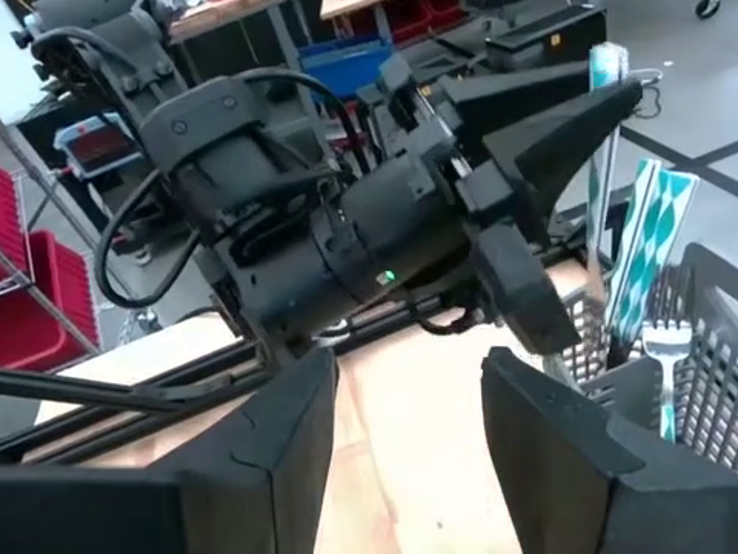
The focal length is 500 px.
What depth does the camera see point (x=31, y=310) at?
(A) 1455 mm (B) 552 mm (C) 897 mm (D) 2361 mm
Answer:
A
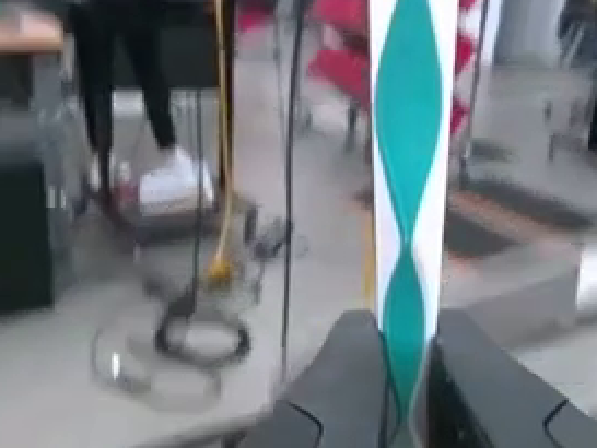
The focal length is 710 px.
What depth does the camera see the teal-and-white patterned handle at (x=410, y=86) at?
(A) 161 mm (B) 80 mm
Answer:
B
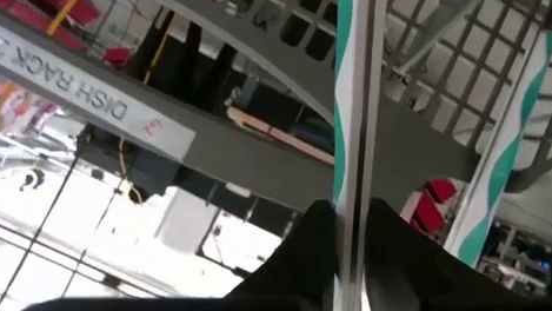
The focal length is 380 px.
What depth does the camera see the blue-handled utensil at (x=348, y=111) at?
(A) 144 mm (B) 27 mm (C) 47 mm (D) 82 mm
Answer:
D
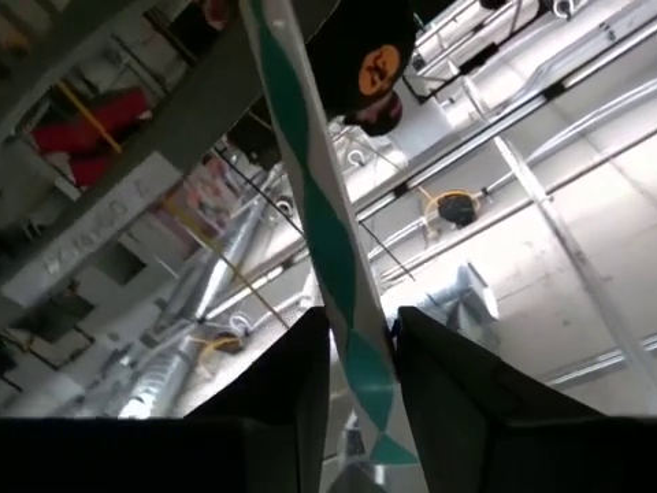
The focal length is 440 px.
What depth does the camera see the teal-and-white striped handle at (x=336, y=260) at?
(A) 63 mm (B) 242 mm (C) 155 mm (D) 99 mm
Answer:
D
